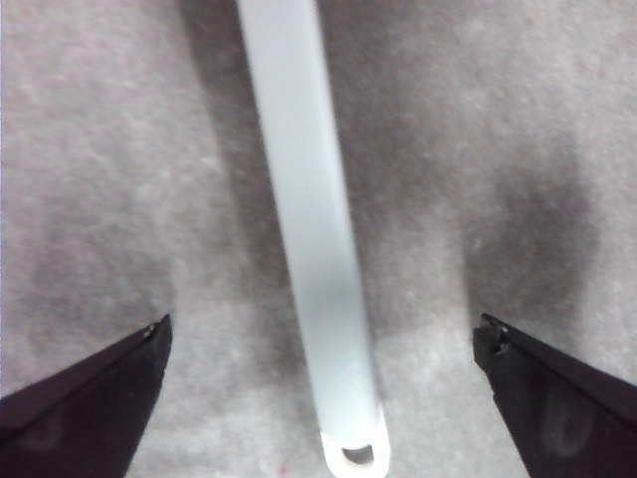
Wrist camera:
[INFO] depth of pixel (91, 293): 138 millimeters
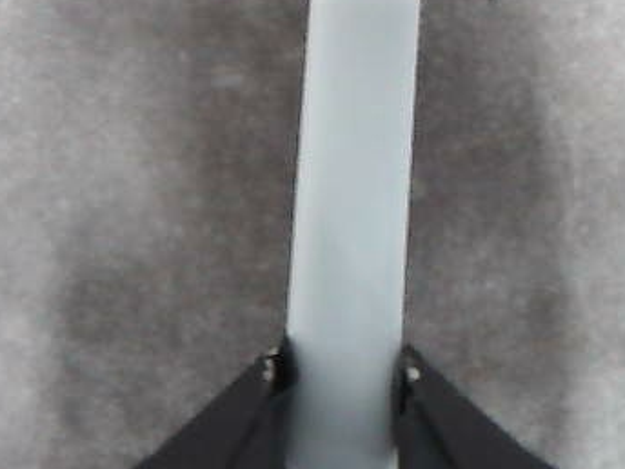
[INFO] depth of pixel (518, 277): 156 millimeters
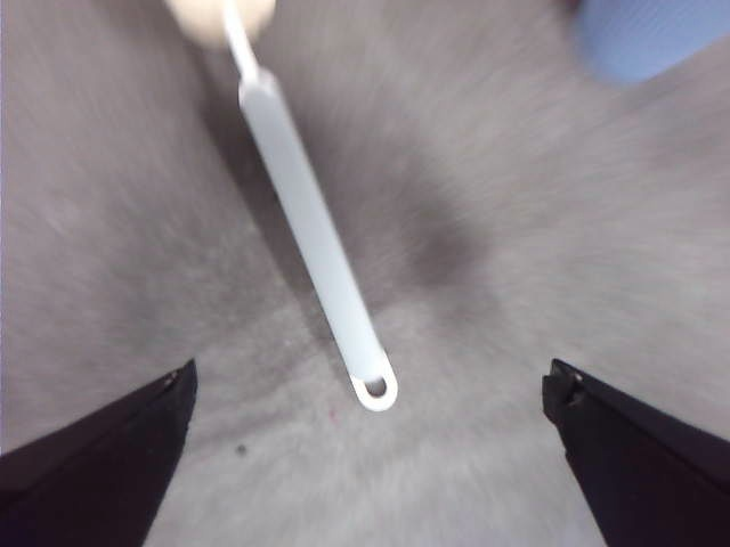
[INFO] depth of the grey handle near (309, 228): 250 millimeters
